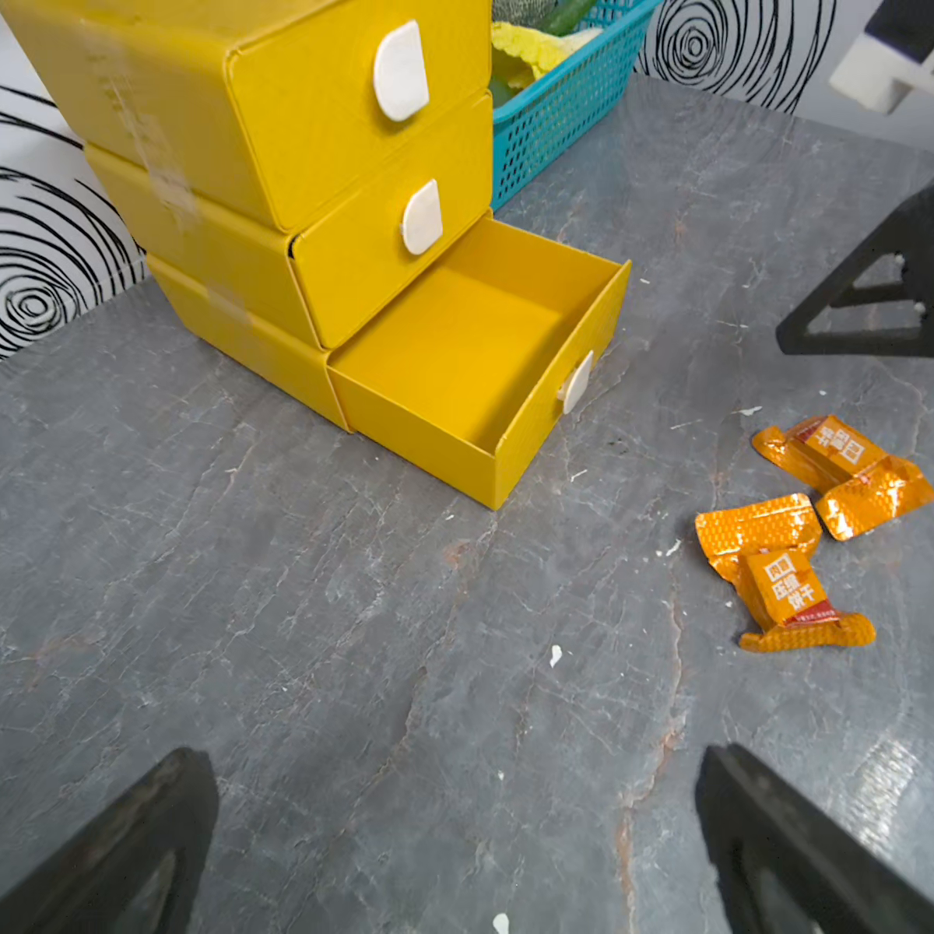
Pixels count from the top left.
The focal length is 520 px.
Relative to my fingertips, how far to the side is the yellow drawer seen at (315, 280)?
Left: 7.6 cm
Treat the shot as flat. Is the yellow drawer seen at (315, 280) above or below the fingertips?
Above
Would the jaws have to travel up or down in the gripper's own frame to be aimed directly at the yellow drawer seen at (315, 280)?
Up
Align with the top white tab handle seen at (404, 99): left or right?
Left
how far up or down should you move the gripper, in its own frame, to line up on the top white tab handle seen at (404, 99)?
Up: 12.8 cm
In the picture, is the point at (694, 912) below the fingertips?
Yes
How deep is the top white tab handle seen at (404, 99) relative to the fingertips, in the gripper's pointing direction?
26.3 cm
